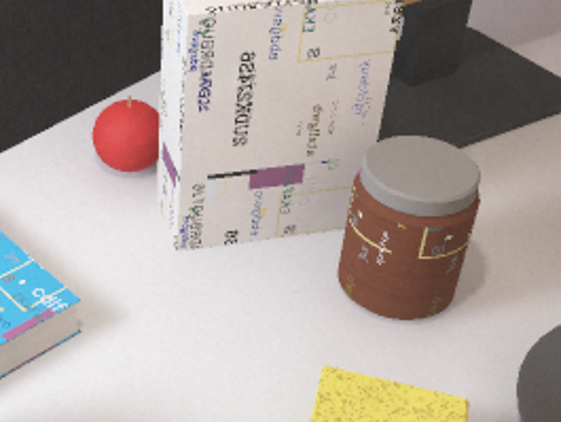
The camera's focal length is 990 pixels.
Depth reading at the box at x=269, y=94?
70.8 cm
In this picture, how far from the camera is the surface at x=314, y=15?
68.1 cm
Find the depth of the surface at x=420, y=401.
63.5 cm
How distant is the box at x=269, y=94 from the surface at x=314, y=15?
6.3 cm
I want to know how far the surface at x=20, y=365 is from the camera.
65.7 cm
